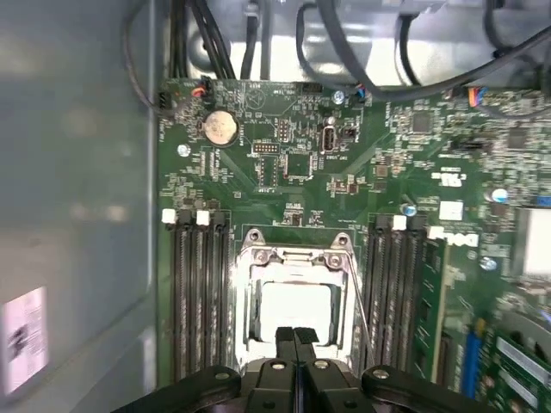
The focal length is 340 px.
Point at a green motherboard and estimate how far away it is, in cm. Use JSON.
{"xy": [272, 167], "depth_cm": 21.6}
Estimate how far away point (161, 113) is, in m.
0.20
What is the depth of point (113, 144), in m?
0.17
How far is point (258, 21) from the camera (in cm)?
22.1
